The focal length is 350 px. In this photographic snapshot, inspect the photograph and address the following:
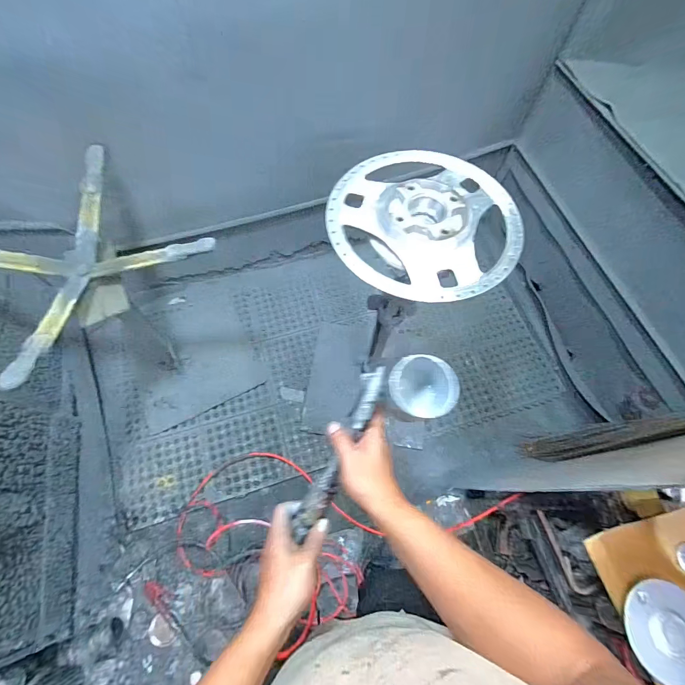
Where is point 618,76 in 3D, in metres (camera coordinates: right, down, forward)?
(0.888, -0.859, 1.142)

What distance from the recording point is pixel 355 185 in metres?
0.673

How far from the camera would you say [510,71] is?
1.271 meters

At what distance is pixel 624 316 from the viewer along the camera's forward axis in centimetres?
124.1

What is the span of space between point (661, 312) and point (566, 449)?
576 mm

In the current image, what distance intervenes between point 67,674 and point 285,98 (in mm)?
2017

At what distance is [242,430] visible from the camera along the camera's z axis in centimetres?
139.8

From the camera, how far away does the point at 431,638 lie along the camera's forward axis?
0.330m

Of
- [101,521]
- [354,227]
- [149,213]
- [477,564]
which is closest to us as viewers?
[477,564]

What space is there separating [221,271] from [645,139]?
1.831 metres

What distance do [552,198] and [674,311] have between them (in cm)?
59.7

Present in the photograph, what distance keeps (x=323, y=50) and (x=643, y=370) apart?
5.340 ft

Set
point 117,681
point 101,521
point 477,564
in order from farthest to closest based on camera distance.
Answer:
point 101,521 → point 117,681 → point 477,564

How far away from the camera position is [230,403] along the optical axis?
1441mm

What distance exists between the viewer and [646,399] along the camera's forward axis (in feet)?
3.958

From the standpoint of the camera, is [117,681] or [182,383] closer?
[117,681]

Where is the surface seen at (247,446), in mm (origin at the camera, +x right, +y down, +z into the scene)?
(-379, 413, 1372)

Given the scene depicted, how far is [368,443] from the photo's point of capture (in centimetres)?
45.6

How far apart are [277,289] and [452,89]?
1.094 metres

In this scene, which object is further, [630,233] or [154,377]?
[154,377]

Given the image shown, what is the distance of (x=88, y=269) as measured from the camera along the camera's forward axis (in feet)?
2.949

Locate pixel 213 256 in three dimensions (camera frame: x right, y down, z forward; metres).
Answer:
(-0.611, -0.404, 1.622)

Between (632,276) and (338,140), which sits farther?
(338,140)
